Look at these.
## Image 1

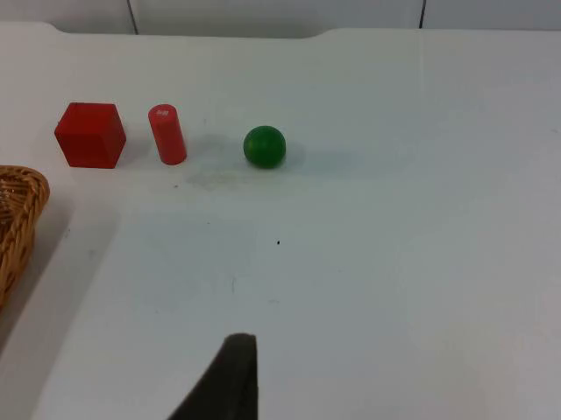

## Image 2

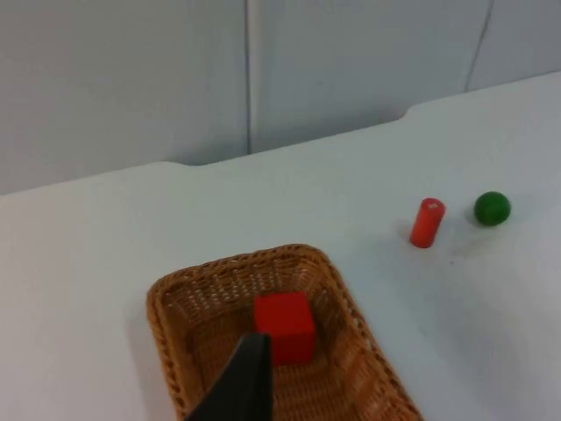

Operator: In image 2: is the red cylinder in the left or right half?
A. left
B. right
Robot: B
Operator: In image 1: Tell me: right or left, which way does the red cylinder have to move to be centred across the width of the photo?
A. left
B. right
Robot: B
